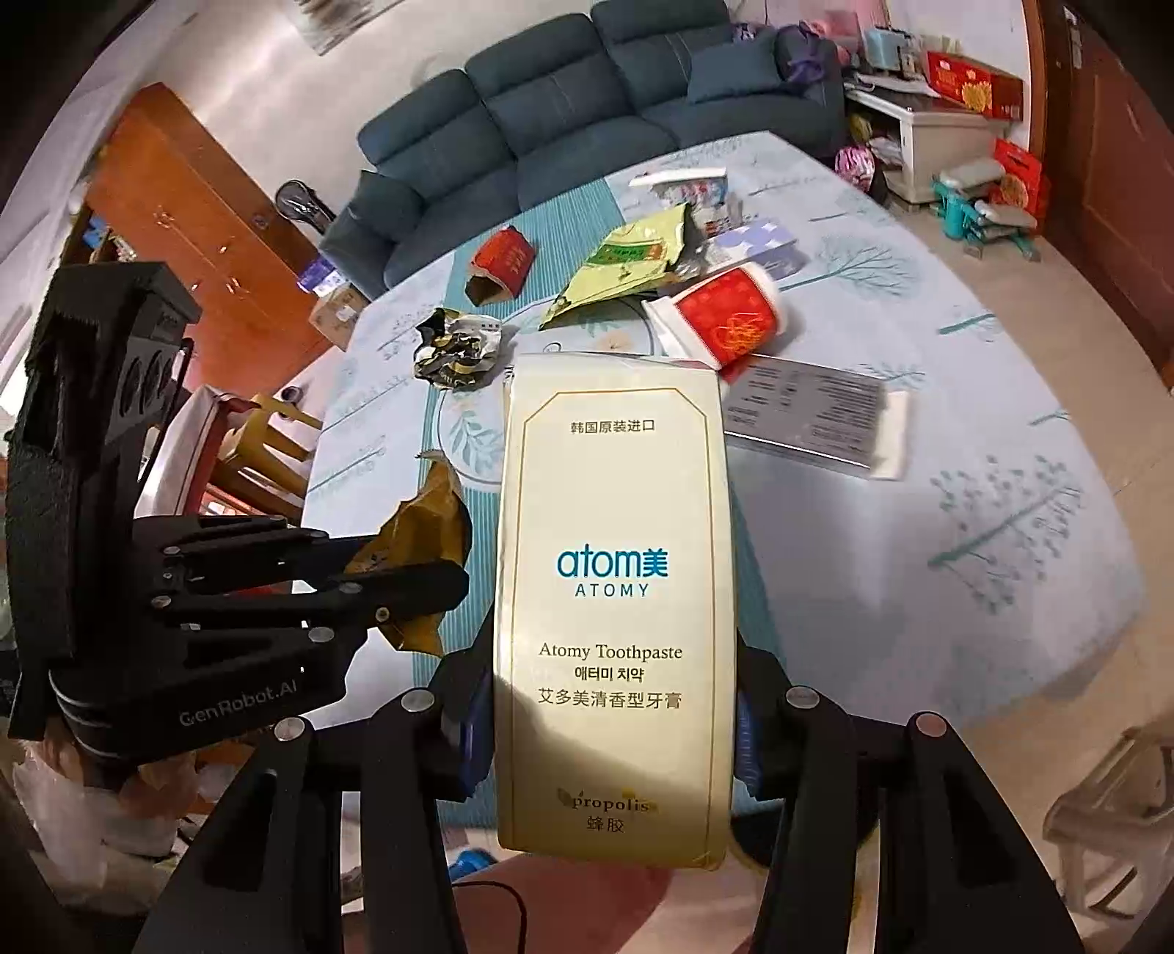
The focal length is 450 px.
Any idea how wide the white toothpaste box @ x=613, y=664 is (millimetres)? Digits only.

50

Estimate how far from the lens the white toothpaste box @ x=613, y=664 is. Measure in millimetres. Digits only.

87

